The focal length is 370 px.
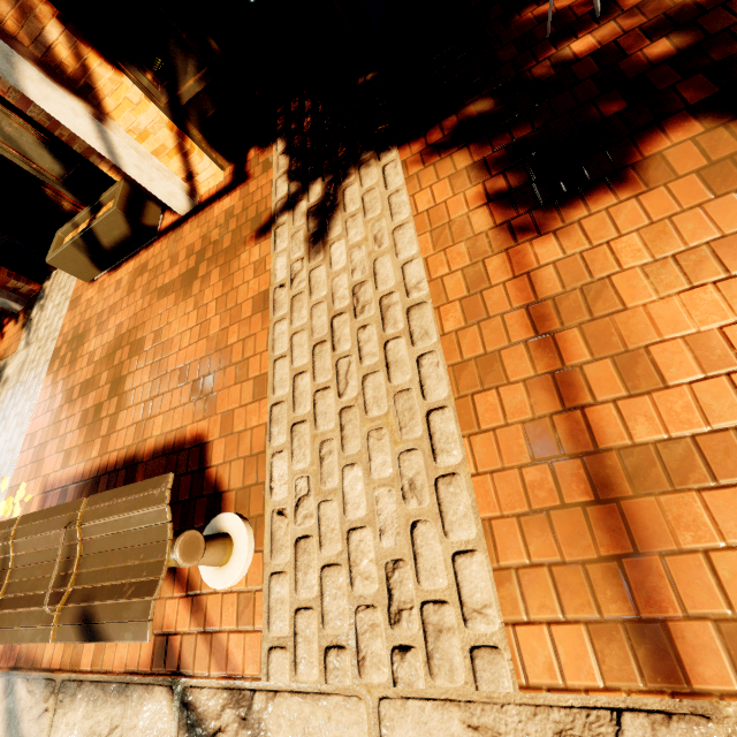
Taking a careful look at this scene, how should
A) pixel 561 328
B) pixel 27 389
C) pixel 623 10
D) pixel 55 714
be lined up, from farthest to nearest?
pixel 27 389 → pixel 55 714 → pixel 623 10 → pixel 561 328

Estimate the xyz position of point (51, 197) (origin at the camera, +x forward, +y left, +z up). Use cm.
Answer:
(592, 510, 275)

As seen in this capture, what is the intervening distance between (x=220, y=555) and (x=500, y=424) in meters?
1.76

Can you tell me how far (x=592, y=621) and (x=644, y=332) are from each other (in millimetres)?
1198

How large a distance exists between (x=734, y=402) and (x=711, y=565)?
23.8 inches

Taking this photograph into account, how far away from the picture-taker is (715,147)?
1.77 m

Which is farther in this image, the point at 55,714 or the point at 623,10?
the point at 55,714

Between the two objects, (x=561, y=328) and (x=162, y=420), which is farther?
(x=162, y=420)

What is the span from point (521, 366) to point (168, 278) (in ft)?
12.5

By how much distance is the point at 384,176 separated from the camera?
2836 millimetres

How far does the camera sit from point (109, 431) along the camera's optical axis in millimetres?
3502

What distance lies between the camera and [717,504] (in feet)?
4.34

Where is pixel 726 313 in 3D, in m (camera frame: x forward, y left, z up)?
(1.51, -1.46, 0.22)

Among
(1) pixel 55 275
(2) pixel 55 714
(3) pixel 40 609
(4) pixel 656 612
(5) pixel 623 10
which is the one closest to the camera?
(4) pixel 656 612

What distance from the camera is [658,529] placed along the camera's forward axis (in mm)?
1376

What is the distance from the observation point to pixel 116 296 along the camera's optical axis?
14.8 feet

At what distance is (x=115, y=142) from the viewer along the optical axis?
364 cm

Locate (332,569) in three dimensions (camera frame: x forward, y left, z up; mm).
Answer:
(1911, 188, -1042)

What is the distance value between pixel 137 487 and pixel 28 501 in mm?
2931

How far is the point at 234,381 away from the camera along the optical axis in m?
2.87

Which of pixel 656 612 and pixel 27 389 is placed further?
pixel 27 389

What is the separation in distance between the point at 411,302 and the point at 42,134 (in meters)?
5.07

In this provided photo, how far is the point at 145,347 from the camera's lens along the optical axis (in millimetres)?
3727
